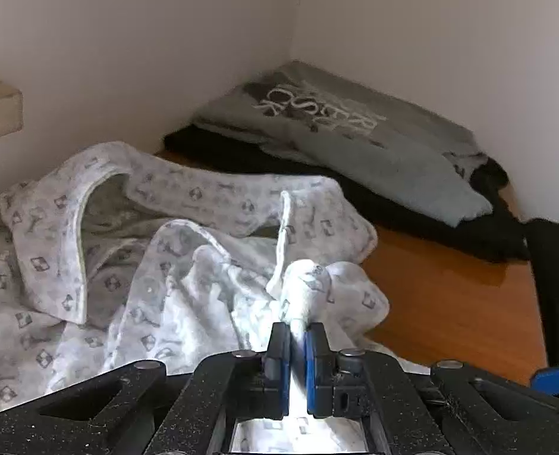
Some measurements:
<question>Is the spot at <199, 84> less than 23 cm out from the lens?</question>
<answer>no</answer>
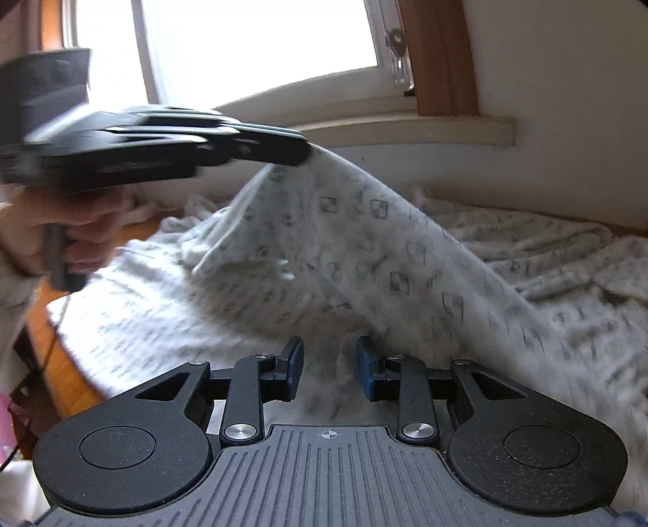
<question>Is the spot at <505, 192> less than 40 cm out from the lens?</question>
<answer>yes</answer>
